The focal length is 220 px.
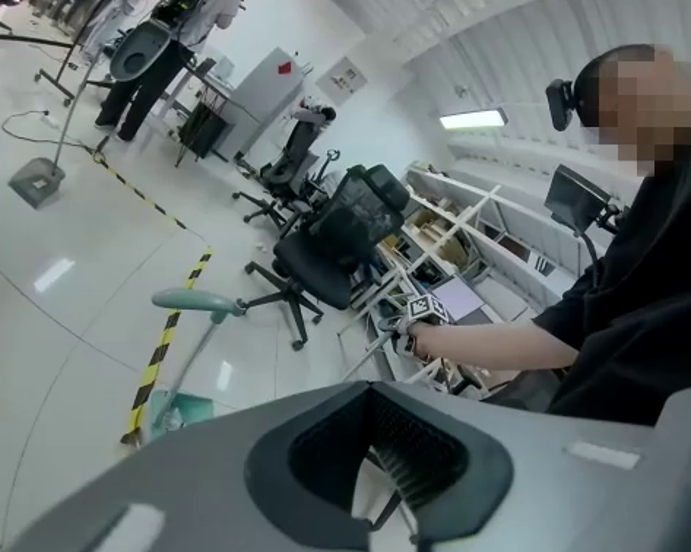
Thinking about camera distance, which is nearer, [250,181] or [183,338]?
[183,338]

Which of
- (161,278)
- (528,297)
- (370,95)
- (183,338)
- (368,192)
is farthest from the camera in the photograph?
(370,95)

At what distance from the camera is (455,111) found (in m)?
2.792

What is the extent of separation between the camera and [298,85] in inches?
98.41

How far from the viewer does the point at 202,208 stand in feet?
5.193

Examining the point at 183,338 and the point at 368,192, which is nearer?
the point at 183,338

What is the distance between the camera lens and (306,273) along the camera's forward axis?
1.082 metres

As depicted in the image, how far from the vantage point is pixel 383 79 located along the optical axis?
2.696 metres

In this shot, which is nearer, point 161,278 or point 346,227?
point 161,278

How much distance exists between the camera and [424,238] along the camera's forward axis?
246.7 cm

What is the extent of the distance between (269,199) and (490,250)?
2719mm

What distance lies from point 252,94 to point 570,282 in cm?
605.3

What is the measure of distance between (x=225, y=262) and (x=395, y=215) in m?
1.213

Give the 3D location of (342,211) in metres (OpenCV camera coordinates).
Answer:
(-0.023, -0.445, 1.468)

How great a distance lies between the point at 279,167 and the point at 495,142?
2894 mm

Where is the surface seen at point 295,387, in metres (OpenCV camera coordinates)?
(-0.273, 0.596, 1.096)

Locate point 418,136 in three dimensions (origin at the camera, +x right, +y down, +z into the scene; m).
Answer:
(1.229, -2.442, 3.318)

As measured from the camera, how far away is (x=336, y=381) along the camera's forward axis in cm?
136.0

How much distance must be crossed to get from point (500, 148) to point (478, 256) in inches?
68.87

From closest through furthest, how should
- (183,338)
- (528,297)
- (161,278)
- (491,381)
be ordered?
(183,338) < (161,278) < (528,297) < (491,381)

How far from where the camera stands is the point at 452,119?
2.384m

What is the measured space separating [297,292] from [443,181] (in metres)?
2.610

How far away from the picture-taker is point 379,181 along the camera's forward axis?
1.428m
